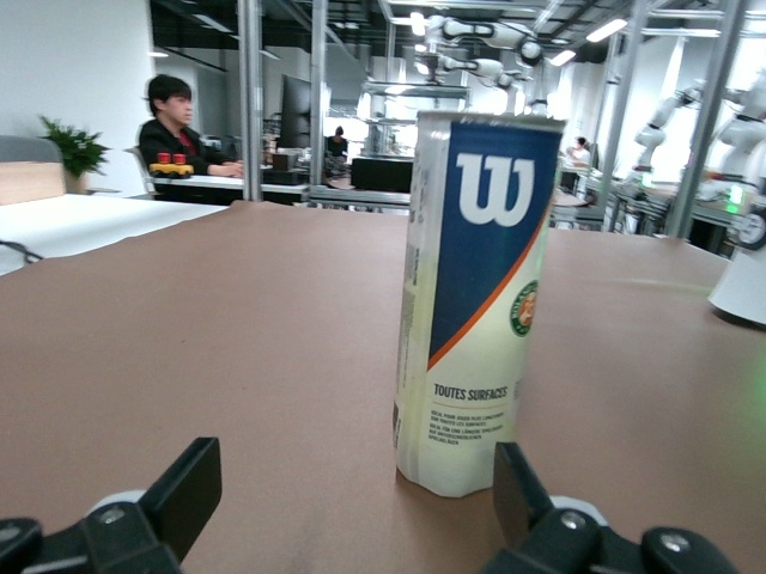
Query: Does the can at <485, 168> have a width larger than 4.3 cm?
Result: Yes
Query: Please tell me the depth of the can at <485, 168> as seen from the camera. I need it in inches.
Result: Approx. 8.2 in
